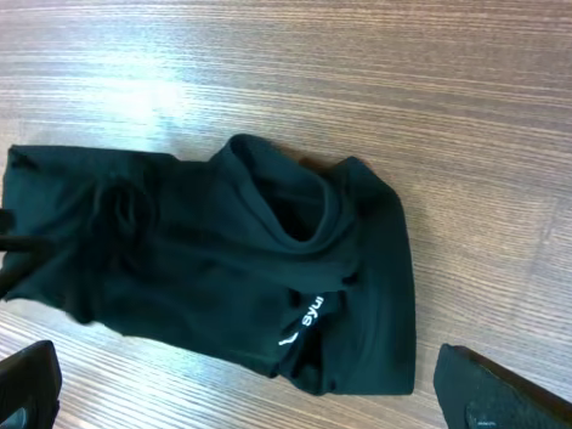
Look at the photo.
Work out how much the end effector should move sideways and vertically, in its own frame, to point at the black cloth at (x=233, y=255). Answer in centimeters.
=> It's 2.0 centimeters to the left and 9.4 centimeters down.
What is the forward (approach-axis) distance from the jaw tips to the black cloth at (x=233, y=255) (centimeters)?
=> Around 21.4 centimeters forward.
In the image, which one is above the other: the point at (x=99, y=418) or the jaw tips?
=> In the image, the jaw tips are above the point at (x=99, y=418).
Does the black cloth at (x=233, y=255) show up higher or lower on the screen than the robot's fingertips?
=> In the photo, the black cloth at (x=233, y=255) appears higher than the robot's fingertips.
